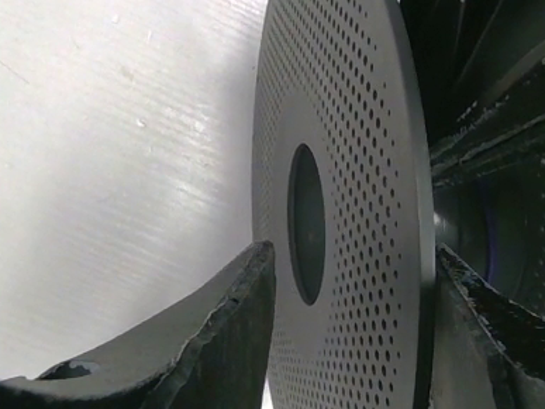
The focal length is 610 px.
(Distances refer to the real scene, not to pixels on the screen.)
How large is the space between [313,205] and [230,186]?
13.4 centimetres

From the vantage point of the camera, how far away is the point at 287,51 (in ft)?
0.600

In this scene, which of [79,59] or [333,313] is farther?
[79,59]

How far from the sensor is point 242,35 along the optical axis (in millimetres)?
305

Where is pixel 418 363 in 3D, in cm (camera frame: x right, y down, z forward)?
(2.8, 3.0, 11.4)

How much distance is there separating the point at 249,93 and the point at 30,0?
106 millimetres

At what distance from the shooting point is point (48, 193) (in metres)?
0.291

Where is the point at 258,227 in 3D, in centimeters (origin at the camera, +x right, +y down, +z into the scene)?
(-0.5, 0.9, 24.9)

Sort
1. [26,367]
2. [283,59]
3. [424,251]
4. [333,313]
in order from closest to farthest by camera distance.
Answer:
[424,251] → [333,313] → [283,59] → [26,367]

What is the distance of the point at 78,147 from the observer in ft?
0.960

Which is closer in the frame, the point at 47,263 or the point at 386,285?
the point at 386,285

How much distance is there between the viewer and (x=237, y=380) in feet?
0.318

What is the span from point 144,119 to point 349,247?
0.180 meters

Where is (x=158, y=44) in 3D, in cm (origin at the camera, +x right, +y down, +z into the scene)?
(-5.3, -7.6, 29.8)

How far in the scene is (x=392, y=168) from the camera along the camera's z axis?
12.2 centimetres

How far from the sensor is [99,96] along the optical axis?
0.963 feet

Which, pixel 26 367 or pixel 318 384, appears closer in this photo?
pixel 318 384

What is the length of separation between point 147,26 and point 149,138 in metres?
0.053

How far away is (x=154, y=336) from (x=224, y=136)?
0.221m

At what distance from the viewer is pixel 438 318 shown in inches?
4.35

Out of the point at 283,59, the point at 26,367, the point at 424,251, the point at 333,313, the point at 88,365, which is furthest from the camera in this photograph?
the point at 26,367

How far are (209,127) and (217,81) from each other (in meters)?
0.023

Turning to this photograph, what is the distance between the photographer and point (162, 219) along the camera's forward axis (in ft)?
0.987
